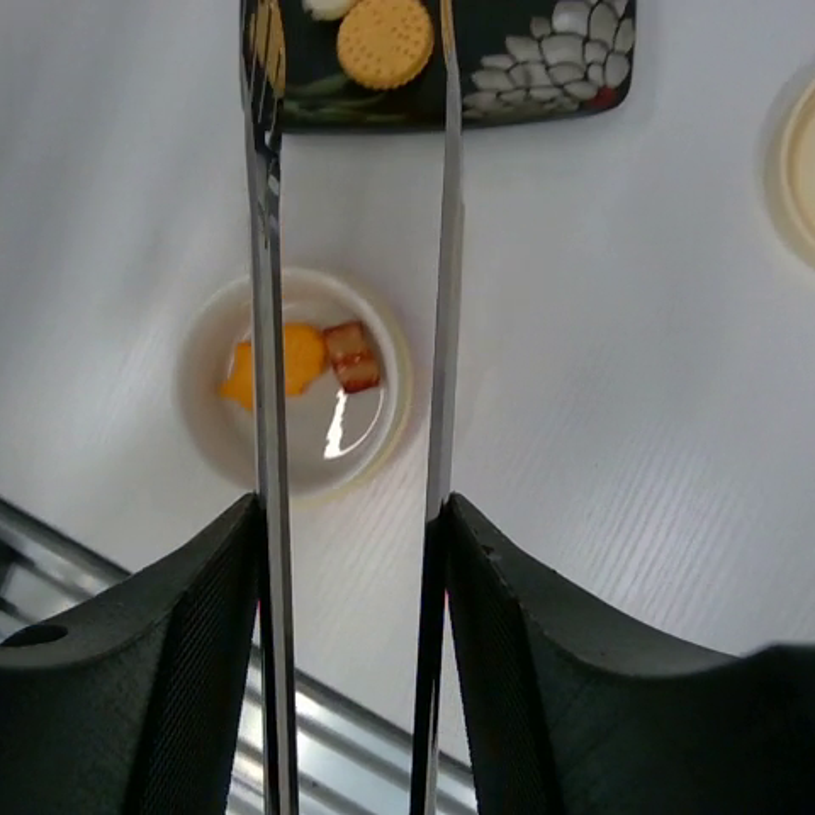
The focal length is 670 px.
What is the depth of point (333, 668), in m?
0.358
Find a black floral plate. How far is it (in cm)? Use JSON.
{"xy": [539, 60], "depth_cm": 32.5}
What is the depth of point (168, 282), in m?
0.372
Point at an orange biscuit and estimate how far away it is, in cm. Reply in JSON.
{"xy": [387, 34], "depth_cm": 32.9}
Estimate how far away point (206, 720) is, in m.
0.087
